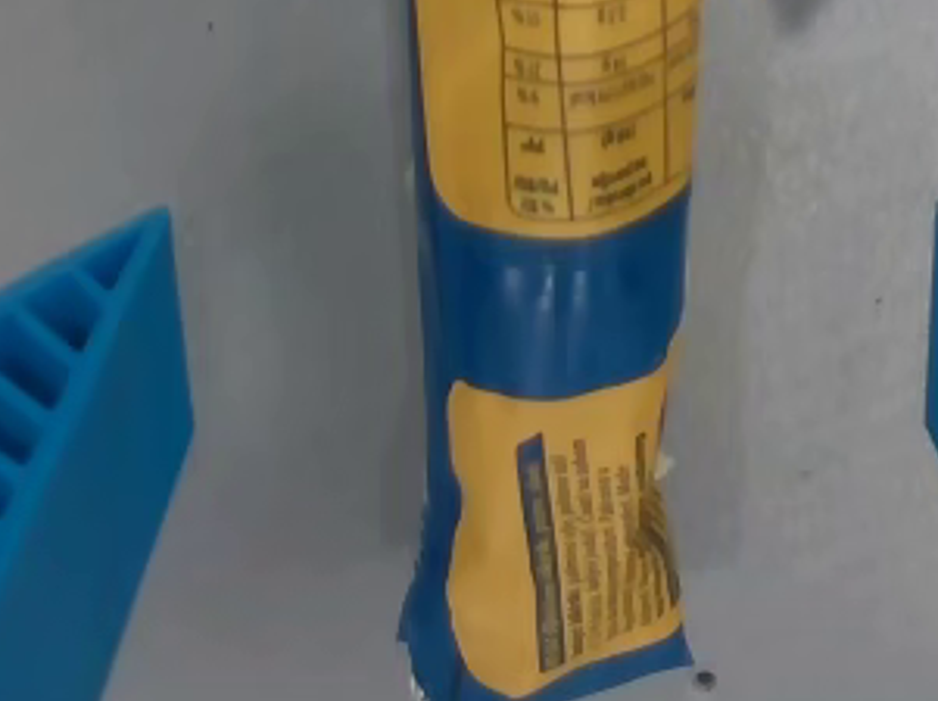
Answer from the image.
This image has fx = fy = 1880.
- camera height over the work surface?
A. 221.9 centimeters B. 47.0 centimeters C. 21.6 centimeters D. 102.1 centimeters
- C. 21.6 centimeters
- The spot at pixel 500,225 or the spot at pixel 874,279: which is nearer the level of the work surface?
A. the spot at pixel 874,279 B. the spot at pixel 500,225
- A. the spot at pixel 874,279
